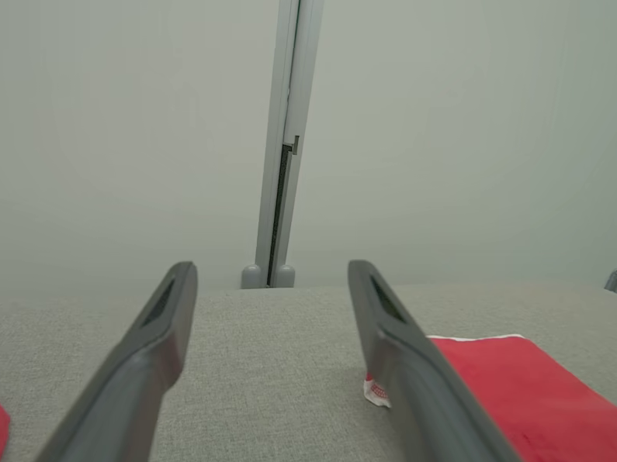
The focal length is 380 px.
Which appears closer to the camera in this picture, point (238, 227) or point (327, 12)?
point (327, 12)

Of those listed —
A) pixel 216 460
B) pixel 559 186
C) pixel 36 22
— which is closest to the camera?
pixel 216 460

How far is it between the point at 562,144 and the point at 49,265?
1.066m

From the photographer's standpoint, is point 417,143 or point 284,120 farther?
point 417,143

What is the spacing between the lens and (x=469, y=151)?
803mm

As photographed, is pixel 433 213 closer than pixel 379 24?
No

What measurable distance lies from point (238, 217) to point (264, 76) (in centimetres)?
25.1

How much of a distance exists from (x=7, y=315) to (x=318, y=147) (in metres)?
0.536

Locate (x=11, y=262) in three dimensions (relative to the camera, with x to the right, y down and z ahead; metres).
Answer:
(-0.515, 0.054, 0.618)

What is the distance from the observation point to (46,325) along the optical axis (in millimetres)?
326

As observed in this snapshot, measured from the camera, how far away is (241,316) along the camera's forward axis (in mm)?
378

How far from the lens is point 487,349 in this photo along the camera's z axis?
0.292 metres

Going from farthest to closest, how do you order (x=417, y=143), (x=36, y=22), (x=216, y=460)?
(x=417, y=143), (x=36, y=22), (x=216, y=460)

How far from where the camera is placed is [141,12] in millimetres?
546

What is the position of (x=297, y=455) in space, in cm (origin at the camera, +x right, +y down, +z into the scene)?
(-0.7, 14.0, 23.1)

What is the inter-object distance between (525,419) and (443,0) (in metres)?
0.682

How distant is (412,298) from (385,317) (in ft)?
1.349

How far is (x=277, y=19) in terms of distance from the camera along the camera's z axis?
2.003ft

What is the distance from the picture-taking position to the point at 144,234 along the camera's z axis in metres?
0.672

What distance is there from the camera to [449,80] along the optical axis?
2.402ft

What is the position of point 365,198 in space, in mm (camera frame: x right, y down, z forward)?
(113, -66, 778)

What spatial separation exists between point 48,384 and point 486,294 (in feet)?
1.641

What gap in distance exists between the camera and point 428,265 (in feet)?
2.930
